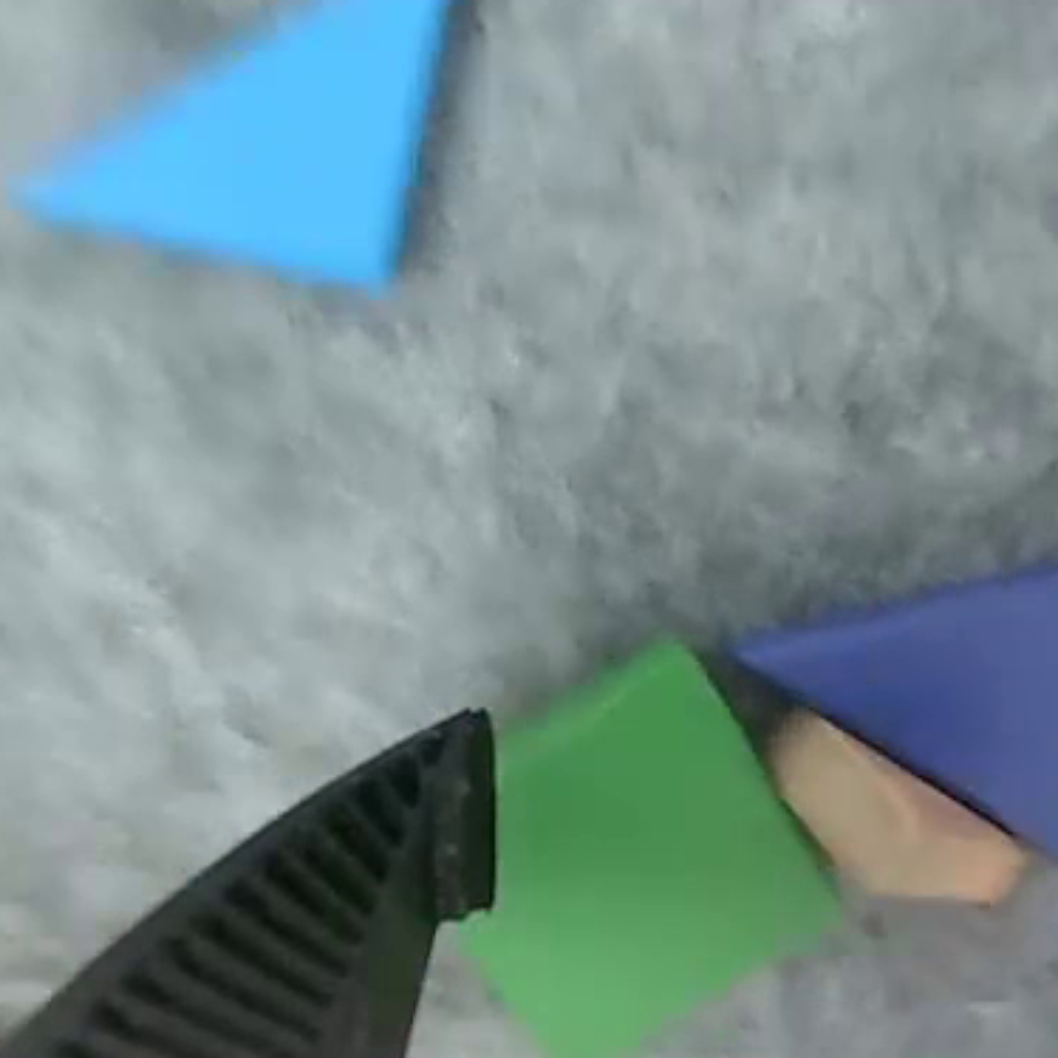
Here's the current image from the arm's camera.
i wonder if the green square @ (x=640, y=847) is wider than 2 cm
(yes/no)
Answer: Yes
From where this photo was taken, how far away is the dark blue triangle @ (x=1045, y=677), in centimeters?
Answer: Approx. 13.7 cm
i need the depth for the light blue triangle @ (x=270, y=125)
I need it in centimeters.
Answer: Approx. 11.8 cm
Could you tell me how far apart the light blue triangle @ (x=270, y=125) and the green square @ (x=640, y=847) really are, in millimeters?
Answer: Approx. 80 mm
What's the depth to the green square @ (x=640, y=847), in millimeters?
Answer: Approx. 133 mm
